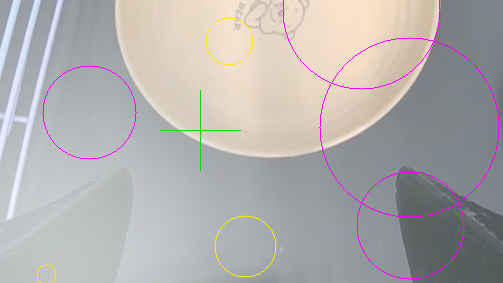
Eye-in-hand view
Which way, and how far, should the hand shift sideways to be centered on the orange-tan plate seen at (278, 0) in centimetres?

right 0.6

